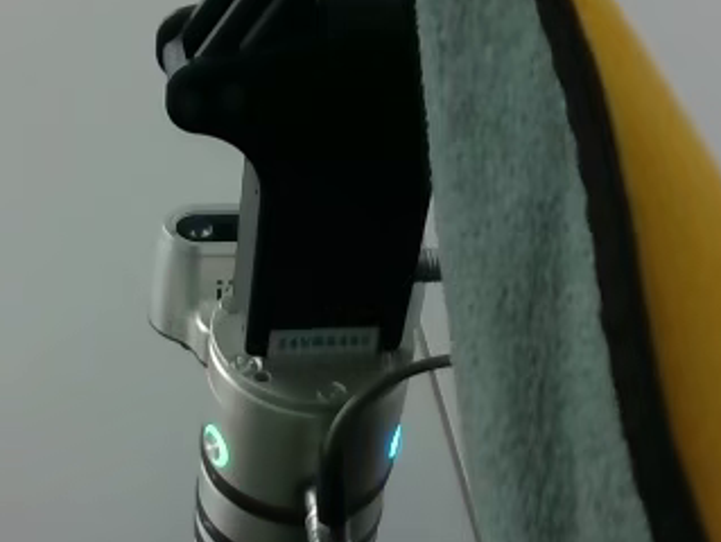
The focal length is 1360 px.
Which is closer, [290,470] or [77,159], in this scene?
[290,470]

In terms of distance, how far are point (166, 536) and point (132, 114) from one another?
7.63 inches

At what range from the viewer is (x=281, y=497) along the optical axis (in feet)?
1.322

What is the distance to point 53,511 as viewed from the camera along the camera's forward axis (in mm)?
602

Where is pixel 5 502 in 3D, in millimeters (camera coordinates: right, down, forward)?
(-158, 103, 602)

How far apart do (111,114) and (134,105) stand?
1.1 centimetres

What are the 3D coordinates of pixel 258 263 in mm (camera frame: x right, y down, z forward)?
(-26, -2, 351)

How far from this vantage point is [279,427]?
1.267ft

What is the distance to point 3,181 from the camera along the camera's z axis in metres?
0.626

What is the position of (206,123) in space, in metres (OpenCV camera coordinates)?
(-0.036, -0.034, 0.319)

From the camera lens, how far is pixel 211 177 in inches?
24.78

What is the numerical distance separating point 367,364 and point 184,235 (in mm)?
114

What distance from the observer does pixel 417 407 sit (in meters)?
0.617

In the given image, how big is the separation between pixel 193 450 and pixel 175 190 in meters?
0.119

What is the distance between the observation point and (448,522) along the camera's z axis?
2.001 ft

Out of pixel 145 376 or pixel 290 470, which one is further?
pixel 145 376

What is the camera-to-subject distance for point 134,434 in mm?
609

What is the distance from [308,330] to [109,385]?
10.40 inches

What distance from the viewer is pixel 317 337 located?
0.373 metres

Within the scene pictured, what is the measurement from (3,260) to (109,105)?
0.087 meters
